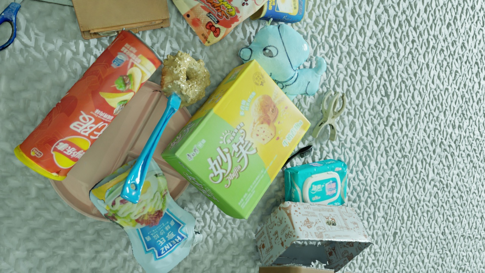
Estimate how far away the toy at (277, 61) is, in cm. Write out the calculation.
Edge pixels: (254, 35), (318, 87)
Actual size across the line of sight ≈ 14.5 cm
Size in pixels = sqrt((318 - 254)^2 + (87 - 35)^2) = 82 px
Focal length ≈ 350 px
Depth = focal length * actual size / size in pixels = 350 * 14.5 / 82 = 61.9 cm
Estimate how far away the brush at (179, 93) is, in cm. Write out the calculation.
Edge pixels: (186, 53), (136, 203)
Actual size across the line of sight ≈ 23.0 cm
Size in pixels = sqrt((186 - 136)^2 + (203 - 53)^2) = 158 px
Depth = focal length * actual size / size in pixels = 350 * 23.0 / 158 = 50.9 cm
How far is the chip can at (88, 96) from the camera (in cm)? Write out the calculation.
Edge pixels: (146, 44), (33, 170)
Actual size across the line of sight ≈ 23.0 cm
Size in pixels = sqrt((146 - 33)^2 + (170 - 44)^2) = 169 px
Depth = focal length * actual size / size in pixels = 350 * 23.0 / 169 = 47.6 cm
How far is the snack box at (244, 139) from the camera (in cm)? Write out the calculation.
Edge pixels: (282, 91), (199, 190)
Actual size across the line of sight ≈ 21.3 cm
Size in pixels = sqrt((282 - 199)^2 + (190 - 91)^2) = 129 px
Depth = focal length * actual size / size in pixels = 350 * 21.3 / 129 = 57.8 cm
